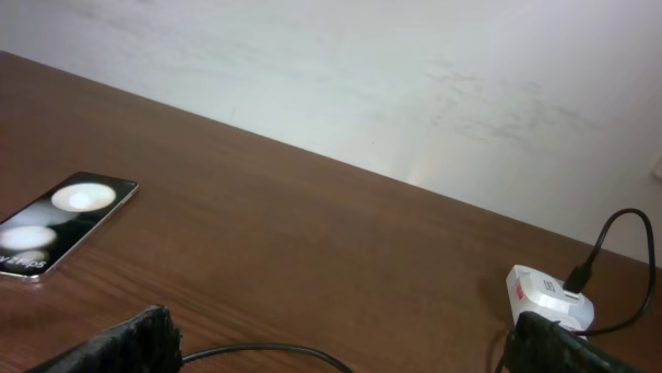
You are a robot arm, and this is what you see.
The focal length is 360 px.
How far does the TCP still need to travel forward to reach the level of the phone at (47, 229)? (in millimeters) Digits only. 211
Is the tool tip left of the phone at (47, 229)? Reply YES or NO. NO
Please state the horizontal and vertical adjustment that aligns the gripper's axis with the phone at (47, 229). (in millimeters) left: 280 / down: 93
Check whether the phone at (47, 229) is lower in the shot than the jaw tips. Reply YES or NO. NO
